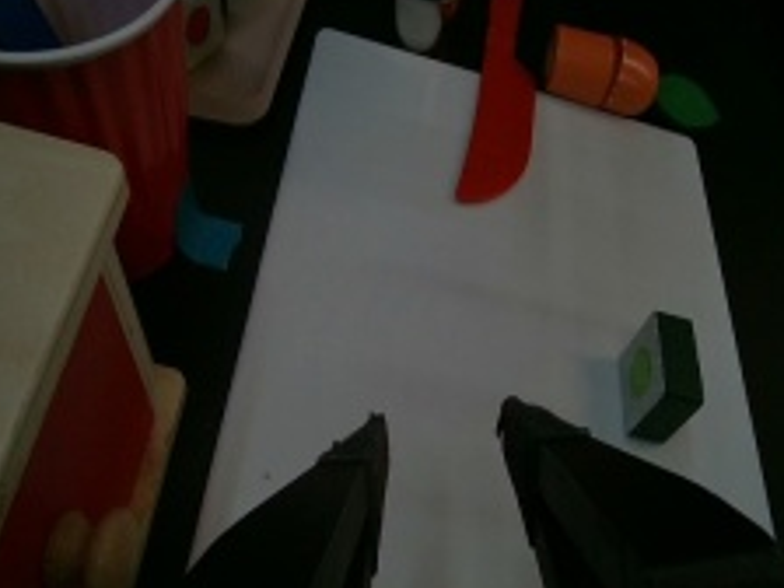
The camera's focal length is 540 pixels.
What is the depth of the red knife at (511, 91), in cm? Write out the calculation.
Real span ≈ 3.5 cm
Endpoints: (481, 86), (533, 95)
Span in the image = √((533 − 481)² + (95 − 86)²) = 53 px
Depth = focal length × real span ÷ span in the image = 540 × 3.5 ÷ 53 = 35.7 cm
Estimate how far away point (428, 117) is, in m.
0.336
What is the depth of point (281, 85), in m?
0.325
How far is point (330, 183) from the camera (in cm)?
30.0
